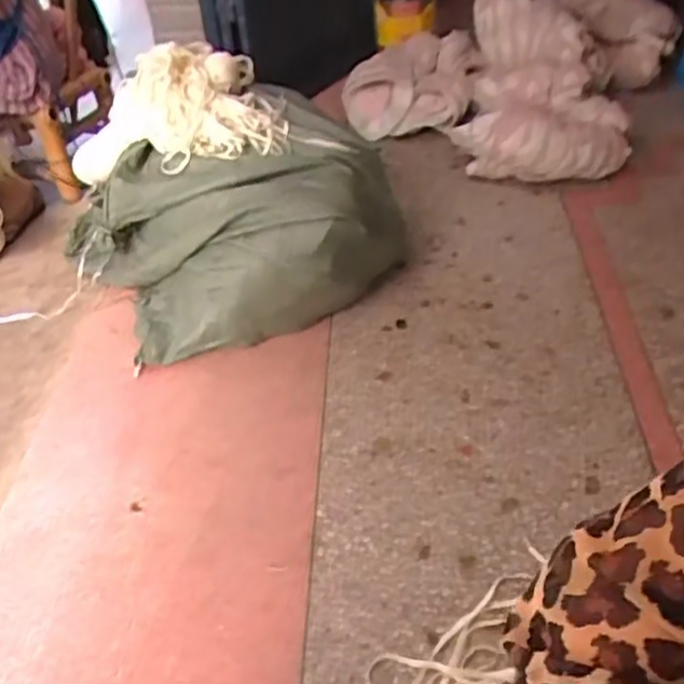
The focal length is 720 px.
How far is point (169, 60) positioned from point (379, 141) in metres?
0.73

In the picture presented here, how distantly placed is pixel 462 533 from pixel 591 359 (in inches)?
18.67

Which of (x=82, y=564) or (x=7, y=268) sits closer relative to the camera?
(x=82, y=564)

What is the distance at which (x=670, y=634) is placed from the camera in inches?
13.06

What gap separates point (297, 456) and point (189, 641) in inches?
12.98

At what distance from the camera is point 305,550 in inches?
42.04

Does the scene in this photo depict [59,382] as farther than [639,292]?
No

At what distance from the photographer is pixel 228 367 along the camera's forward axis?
1.35 m

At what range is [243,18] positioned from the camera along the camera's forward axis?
1.85 metres

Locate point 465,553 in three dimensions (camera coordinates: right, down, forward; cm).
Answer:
(17.9, 30.8, 104.0)

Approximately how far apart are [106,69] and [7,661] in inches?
58.25

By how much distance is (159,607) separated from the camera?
100.5 centimetres

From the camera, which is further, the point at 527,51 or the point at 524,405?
the point at 527,51

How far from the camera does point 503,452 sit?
46.57 inches

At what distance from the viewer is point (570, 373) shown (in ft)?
4.33

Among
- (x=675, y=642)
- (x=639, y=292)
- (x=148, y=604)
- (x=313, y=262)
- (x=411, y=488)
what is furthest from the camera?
(x=639, y=292)

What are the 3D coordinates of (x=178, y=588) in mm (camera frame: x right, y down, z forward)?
(-235, 354, 1029)

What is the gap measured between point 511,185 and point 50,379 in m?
1.15

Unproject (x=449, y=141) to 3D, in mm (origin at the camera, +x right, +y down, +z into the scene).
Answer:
(299, -557, 1994)

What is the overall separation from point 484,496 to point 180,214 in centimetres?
74.7

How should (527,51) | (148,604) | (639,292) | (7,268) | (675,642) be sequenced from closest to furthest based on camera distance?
(675,642)
(148,604)
(639,292)
(7,268)
(527,51)

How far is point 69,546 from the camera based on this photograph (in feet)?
3.58

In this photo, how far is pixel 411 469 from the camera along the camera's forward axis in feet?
3.81
